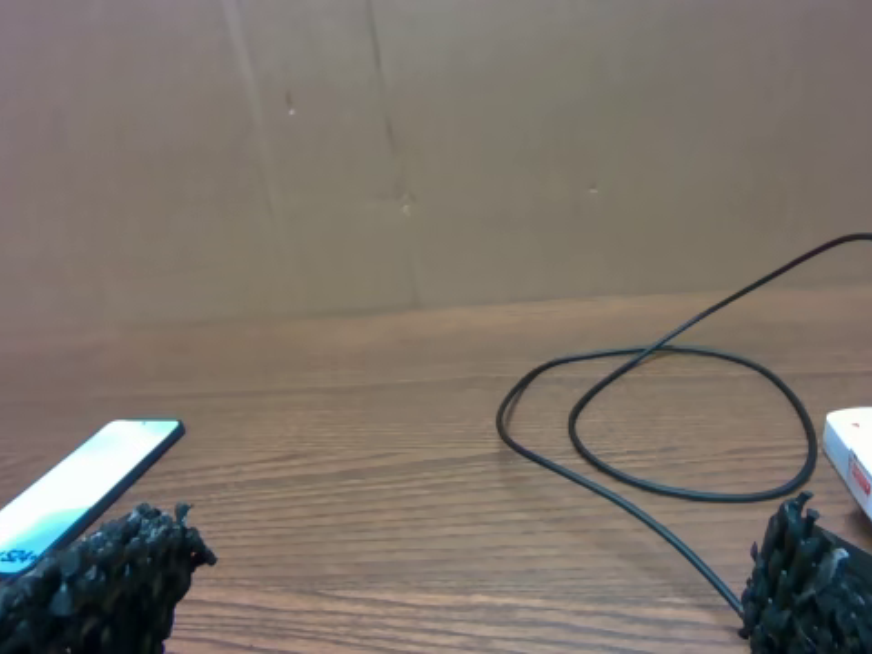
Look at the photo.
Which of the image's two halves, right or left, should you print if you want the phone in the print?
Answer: left
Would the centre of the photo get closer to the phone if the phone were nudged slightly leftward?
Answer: no
